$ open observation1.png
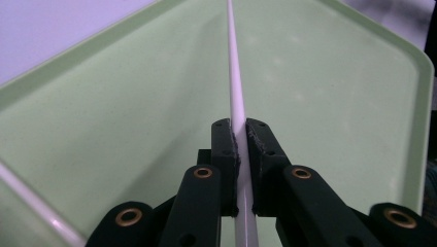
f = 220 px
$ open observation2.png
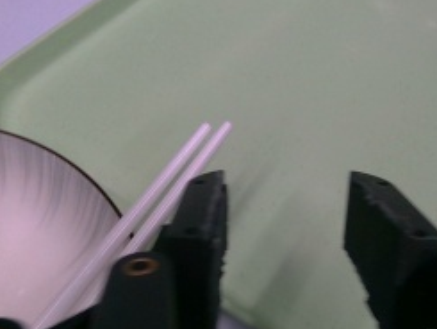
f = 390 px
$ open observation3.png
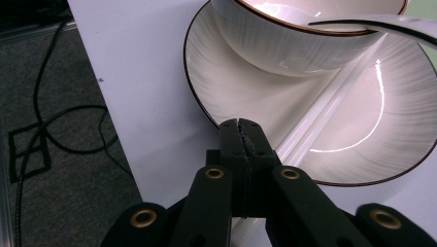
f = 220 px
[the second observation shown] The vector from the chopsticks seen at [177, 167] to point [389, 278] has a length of 11.2 centimeters.
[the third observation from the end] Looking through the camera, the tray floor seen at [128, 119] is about 15.7 centimeters away.
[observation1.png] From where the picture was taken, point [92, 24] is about 19.6 centimeters away.
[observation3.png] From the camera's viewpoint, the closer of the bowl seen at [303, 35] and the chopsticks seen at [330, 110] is the bowl.
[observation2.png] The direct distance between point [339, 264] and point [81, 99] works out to 14.1 centimeters.
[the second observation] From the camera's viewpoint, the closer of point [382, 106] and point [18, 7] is point [382, 106].
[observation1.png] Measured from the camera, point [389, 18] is 31.6 centimeters away.
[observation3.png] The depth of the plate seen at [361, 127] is 16.3 centimeters.
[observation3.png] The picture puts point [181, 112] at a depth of 16.4 centimeters.
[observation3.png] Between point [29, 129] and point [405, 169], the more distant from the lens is point [29, 129].
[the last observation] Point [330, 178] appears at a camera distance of 12.4 centimeters.
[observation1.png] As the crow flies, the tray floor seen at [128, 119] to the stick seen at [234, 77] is 8.0 centimeters.
